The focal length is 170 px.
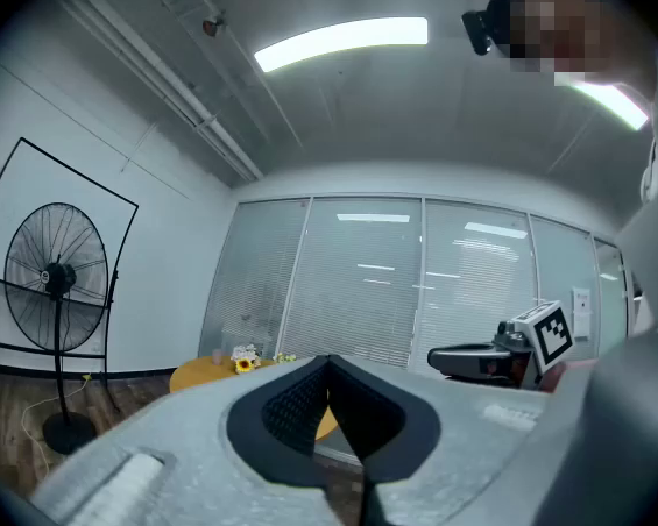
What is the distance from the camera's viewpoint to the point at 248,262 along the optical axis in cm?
193.0

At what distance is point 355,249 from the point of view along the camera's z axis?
1.58m

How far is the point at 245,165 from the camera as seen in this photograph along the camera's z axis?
2.11m

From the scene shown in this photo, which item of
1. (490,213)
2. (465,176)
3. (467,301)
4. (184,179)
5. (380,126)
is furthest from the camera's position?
(380,126)

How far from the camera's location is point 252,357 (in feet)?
3.32

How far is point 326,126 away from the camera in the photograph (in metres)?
2.25

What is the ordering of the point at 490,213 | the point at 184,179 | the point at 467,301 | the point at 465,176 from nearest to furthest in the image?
the point at 467,301, the point at 490,213, the point at 465,176, the point at 184,179

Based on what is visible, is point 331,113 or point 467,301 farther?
point 331,113

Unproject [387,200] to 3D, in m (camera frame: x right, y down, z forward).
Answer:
(0.573, -0.621, 1.648)

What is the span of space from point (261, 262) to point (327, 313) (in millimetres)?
942

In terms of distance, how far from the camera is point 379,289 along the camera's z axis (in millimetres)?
1417

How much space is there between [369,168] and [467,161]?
1.14 m

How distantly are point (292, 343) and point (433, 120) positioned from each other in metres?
3.21

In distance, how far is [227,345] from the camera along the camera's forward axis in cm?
170.0

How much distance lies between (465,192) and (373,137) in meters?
1.31

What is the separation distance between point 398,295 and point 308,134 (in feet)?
8.48

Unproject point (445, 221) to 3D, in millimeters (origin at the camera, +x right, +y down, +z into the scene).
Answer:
(1064, -388, 1422)

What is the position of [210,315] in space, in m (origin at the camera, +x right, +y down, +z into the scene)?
(-1.474, 0.645, 1.894)

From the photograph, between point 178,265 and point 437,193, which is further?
point 178,265

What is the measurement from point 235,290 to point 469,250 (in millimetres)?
2401

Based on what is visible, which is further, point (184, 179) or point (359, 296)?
point (184, 179)

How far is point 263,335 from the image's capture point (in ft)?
5.25

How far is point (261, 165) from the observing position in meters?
2.43
